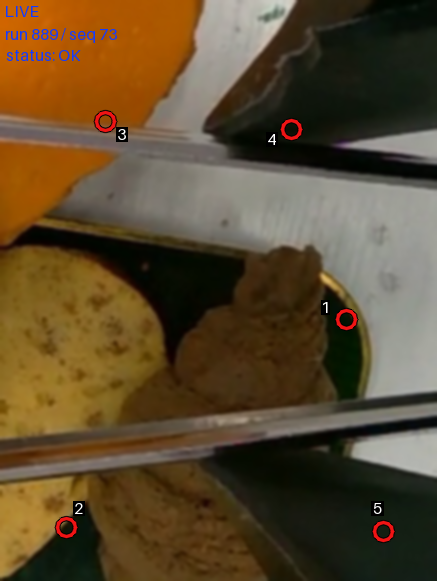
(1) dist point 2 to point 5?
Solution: ~7 in.
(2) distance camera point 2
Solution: ~10 in.
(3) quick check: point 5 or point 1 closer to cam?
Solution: Point 5.
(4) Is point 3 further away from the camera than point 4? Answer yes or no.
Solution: Yes.
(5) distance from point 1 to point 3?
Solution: ~4 in.
